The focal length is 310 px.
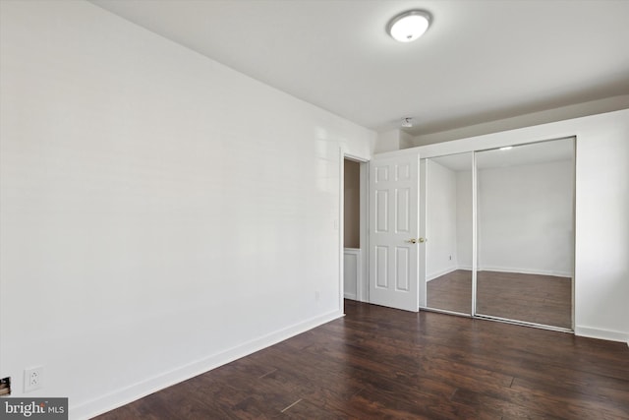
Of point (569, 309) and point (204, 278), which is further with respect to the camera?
point (569, 309)

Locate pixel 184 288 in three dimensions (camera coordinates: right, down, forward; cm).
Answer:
(-102, 62, 241)

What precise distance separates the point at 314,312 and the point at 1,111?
3.14 meters

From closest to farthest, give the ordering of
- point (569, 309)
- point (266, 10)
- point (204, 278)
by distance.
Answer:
point (266, 10)
point (204, 278)
point (569, 309)

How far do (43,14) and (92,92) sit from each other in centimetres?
46

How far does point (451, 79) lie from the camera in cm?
301

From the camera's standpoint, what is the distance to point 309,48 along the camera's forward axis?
249 centimetres

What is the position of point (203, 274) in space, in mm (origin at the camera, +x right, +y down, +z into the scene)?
(-916, 538, 2539)

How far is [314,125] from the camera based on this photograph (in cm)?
368

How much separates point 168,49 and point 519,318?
459 cm

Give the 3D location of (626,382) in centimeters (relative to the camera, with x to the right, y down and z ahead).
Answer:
(233, 128, 229)

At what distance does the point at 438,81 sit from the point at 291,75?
4.81 feet

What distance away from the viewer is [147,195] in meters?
2.21

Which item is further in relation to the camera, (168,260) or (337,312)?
(337,312)

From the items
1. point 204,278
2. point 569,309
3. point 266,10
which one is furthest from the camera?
point 569,309

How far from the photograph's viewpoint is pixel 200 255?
2518mm

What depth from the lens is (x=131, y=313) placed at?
212cm

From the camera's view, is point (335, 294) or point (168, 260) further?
point (335, 294)

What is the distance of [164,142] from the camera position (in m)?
2.32

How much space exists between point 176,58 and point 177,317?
2.02 metres

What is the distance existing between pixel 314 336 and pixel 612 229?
3.24 meters

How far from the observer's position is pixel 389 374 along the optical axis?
2410mm

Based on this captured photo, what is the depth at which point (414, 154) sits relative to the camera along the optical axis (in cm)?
421
